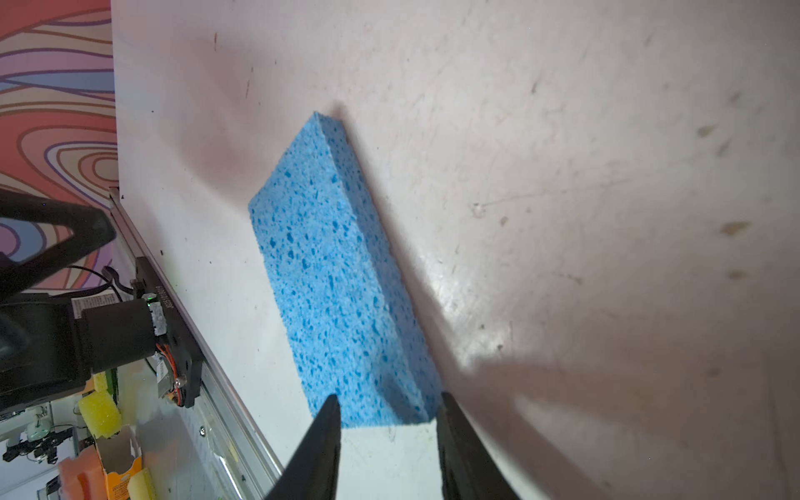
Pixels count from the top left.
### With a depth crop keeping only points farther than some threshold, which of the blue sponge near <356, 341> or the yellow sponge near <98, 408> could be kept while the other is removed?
The yellow sponge.

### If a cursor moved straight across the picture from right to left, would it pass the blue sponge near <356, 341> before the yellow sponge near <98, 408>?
Yes.

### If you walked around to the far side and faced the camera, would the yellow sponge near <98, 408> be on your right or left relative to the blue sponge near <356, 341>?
Right.

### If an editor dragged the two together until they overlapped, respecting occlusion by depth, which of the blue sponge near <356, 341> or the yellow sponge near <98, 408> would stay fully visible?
The blue sponge.

